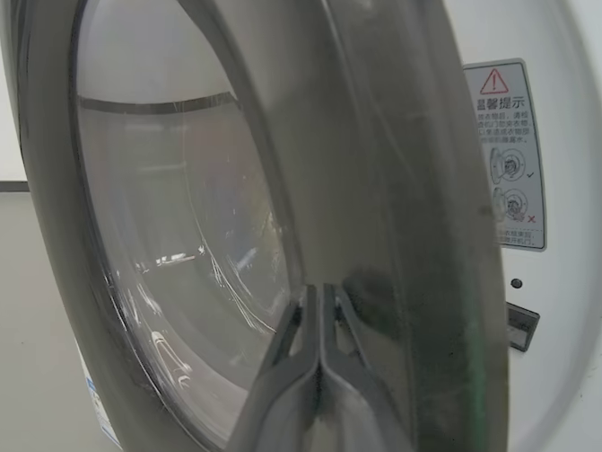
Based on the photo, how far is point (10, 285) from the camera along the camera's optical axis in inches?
40.64

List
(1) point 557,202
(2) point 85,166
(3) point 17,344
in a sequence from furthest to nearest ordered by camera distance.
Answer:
(3) point 17,344 → (2) point 85,166 → (1) point 557,202

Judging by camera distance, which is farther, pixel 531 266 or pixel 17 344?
pixel 17 344

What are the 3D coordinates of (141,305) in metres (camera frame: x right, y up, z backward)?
(-0.143, -0.070, -0.394)

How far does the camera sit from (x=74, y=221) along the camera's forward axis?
1.263ft

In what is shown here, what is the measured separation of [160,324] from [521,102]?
32.7 centimetres

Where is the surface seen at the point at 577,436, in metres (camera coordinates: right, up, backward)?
(0.130, -0.099, -0.205)

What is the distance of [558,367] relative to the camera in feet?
0.688

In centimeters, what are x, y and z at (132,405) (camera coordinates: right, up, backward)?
(-14.6, -15.5, -38.1)

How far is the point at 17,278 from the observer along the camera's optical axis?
3.457ft

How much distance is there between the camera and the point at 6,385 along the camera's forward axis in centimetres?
76.9

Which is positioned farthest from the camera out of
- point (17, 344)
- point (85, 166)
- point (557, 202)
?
point (17, 344)

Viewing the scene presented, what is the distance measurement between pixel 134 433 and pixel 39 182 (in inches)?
9.01

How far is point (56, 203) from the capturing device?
38.1cm

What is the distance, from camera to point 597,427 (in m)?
0.193

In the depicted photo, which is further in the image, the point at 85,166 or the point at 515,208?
the point at 85,166

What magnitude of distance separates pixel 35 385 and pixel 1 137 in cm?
101.0

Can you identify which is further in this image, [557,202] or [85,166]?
[85,166]

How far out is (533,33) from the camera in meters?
0.170

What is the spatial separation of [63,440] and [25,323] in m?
0.338

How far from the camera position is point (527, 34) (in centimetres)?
17.2

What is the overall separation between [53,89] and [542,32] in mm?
314

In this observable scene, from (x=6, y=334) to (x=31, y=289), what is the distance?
6.16 inches
